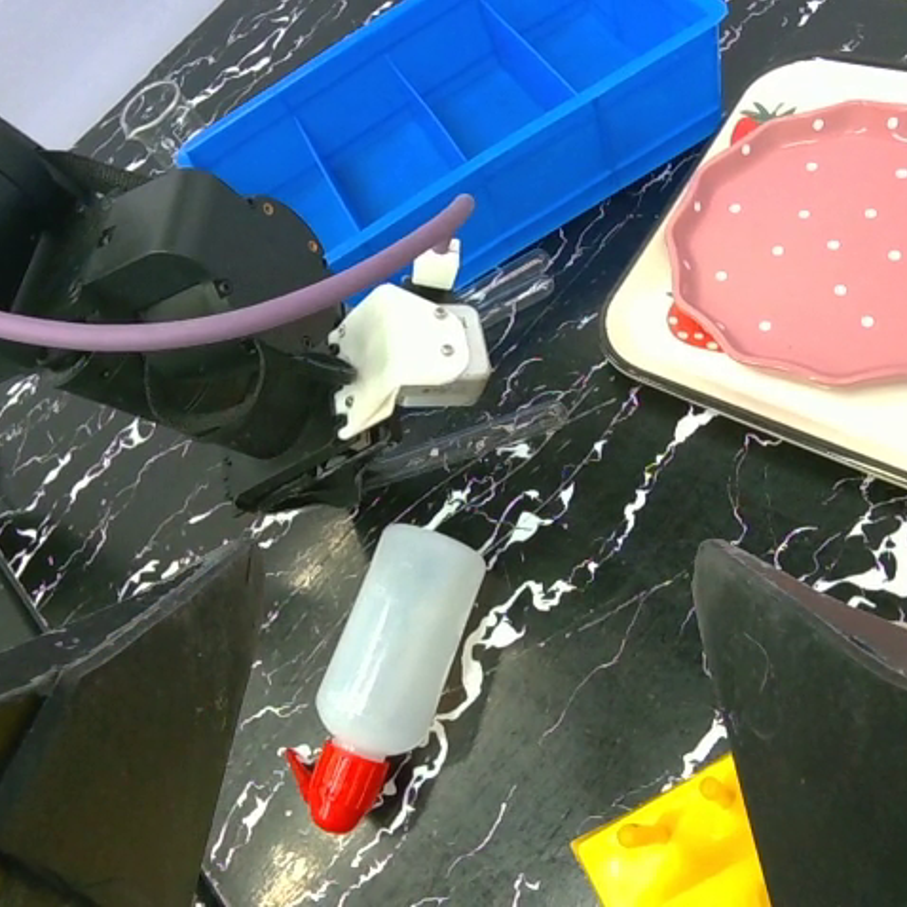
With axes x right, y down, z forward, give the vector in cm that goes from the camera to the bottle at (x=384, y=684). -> [-4.8, 10.6, 35.3]
